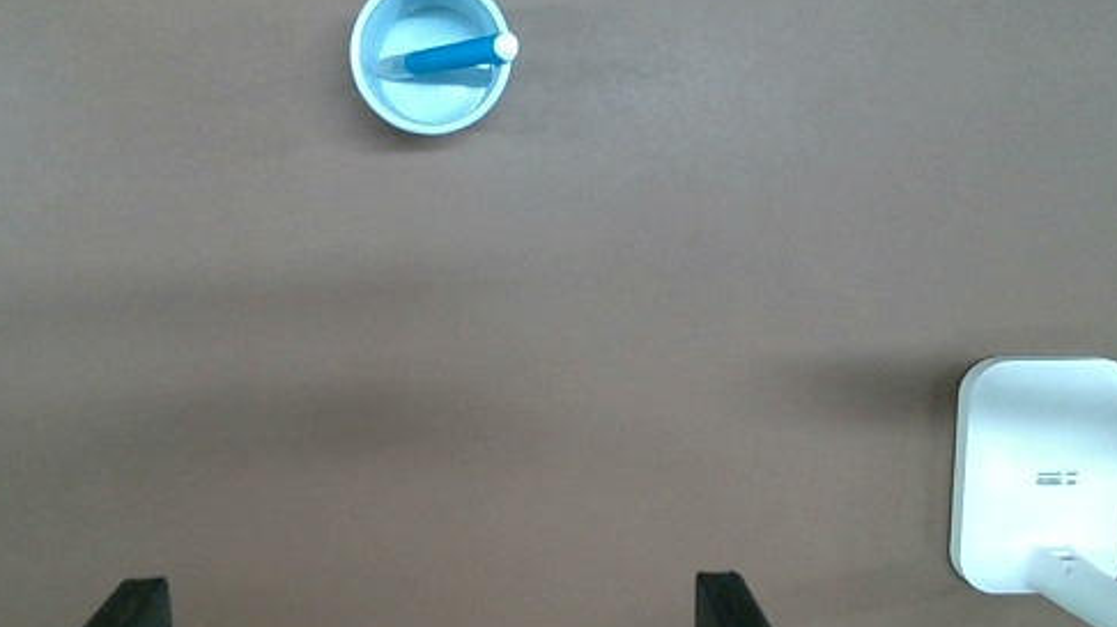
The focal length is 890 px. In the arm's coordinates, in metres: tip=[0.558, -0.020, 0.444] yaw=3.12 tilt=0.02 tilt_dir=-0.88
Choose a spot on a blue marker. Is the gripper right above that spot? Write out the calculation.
Blue marker: pixel (495, 49)
Where the gripper would land: (478, 290)
Error right in the picture ≈ 0.013 m
Error up in the picture ≈ 0.145 m
Picture right, in the arm's axes = (cos(yaw), sin(yaw)) = (cos(3.12), sin(3.12)) = (-1.000, 0.022)
Picture up, in the arm's axes = (-sin(yaw), cos(yaw)) = (-0.022, -1.000)
Move = error right * picture right + error up * picture up = 0.013 * (-1.000, 0.022) + 0.145 * (-0.022, -1.000) = (-0.016, -0.145) m
Target = tip + move = (0.558, -0.020) + (-0.016, -0.145) = (0.542, -0.165) m
Distance to move = sqrt((-0.016)^2 + (-0.145)^2) = 0.146 m
Lined up (within 0.02 m)? 0.146 >= 0.02, so no
